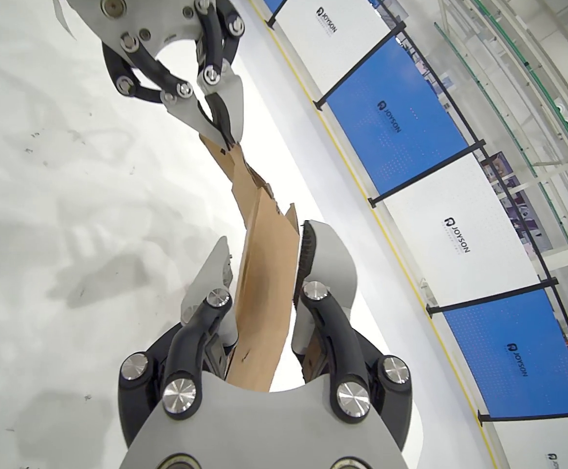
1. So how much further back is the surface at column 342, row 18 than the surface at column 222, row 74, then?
238.0cm
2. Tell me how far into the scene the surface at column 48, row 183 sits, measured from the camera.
19.9cm
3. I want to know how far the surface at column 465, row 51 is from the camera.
318.6cm
